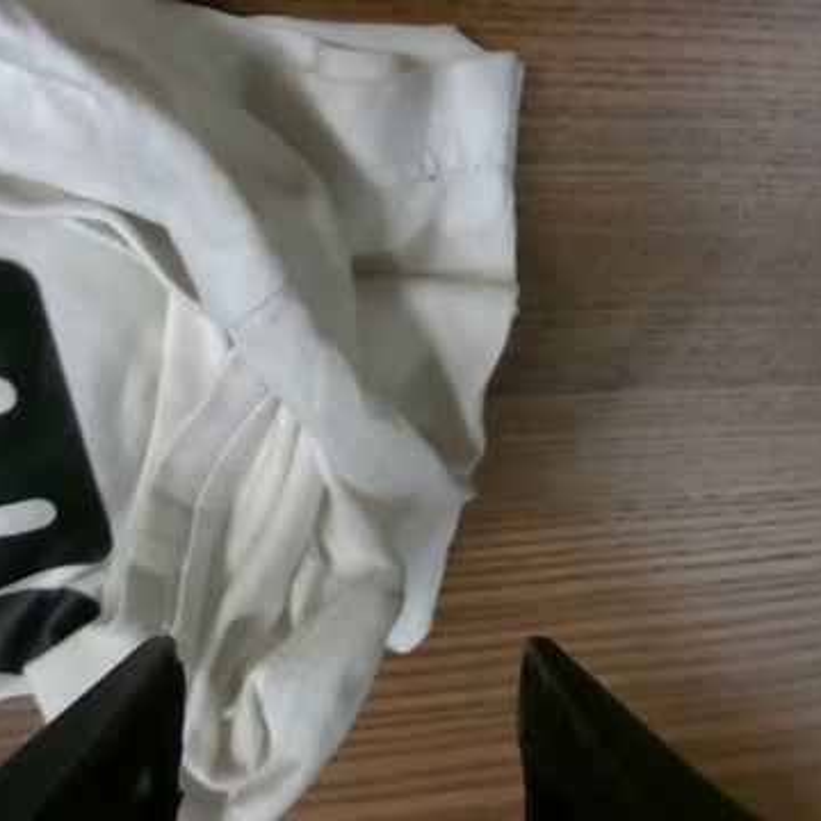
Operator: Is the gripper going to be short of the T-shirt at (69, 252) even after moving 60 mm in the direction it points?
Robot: yes
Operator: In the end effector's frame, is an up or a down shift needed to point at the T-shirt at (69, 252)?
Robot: up
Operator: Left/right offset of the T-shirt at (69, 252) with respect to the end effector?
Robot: 2.6 in to the left
